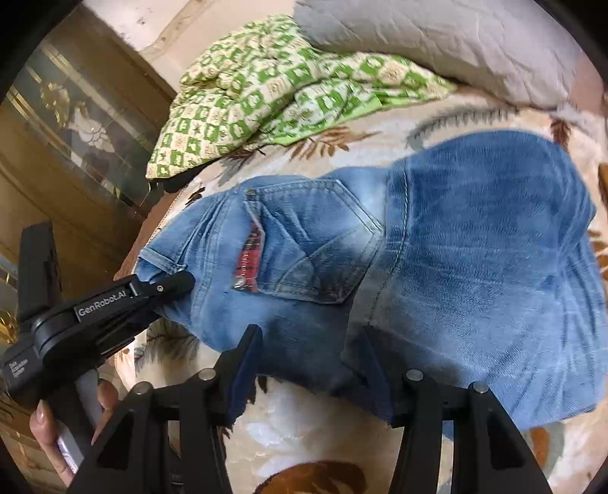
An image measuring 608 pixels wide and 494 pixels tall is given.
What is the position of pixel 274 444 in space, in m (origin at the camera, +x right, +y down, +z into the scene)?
(-0.027, 0.140, 0.147)

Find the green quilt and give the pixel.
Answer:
(266, 92)

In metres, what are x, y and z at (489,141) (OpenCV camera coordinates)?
(0.106, -0.074, 0.091)

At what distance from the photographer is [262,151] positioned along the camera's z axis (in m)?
0.367

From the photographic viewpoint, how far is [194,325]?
6.63 inches

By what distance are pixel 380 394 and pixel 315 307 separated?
8.3cm

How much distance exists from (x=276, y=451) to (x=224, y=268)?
15.5cm

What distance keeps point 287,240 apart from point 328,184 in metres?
0.054

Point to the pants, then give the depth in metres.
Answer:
[436,266], 0.113 metres

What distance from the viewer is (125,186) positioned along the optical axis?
699mm

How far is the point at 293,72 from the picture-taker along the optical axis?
28.6 centimetres

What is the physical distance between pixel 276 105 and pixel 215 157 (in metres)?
0.178

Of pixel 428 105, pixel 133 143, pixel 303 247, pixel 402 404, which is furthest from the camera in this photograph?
pixel 133 143

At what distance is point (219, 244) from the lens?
0.617 feet

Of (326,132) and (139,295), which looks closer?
(139,295)

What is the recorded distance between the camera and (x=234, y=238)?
186 millimetres

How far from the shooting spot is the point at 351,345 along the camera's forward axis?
0.127 m

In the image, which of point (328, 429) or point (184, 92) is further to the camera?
point (184, 92)

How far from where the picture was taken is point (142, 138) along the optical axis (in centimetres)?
69.5
